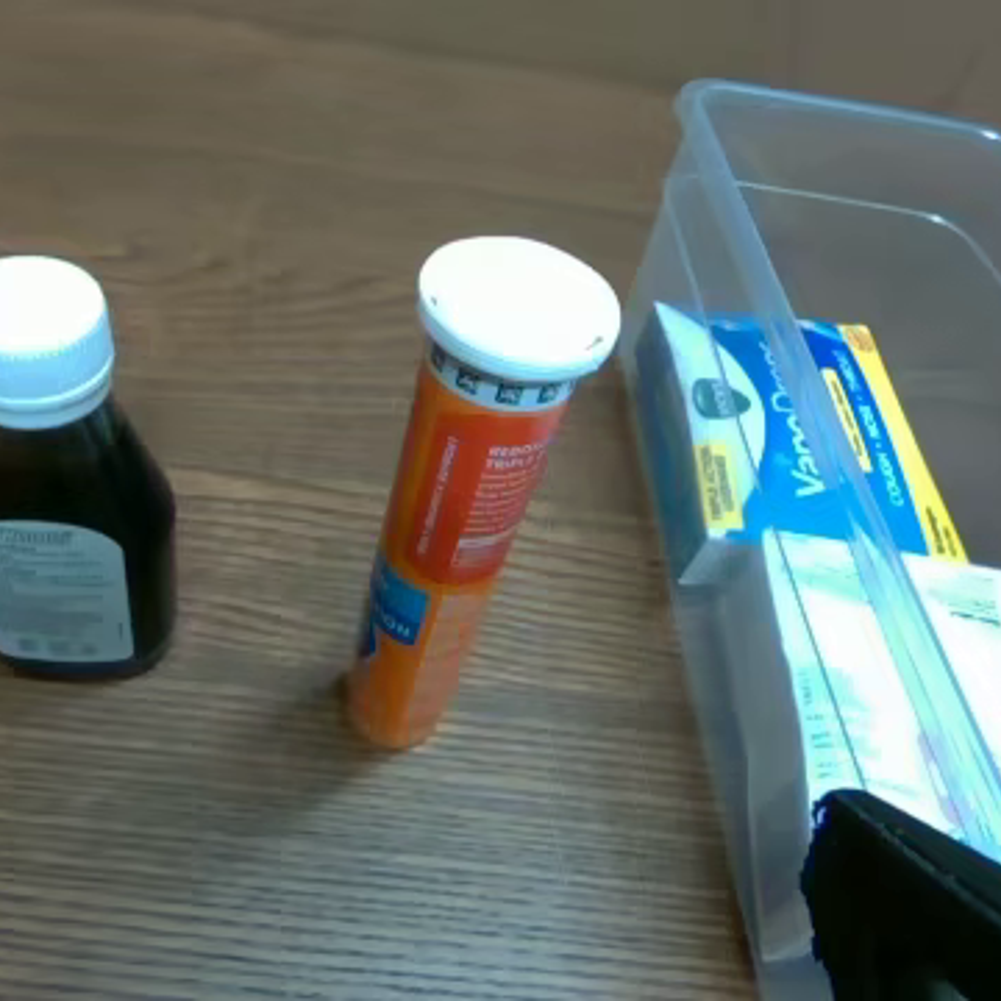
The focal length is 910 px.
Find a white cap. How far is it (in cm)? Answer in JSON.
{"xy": [26, 318], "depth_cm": 16.5}
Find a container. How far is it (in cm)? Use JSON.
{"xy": [521, 310], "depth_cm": 14.5}
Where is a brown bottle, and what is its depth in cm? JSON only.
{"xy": [57, 496], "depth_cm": 18.6}
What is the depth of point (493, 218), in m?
0.425
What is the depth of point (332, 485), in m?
0.298
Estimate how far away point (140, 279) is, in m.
0.357
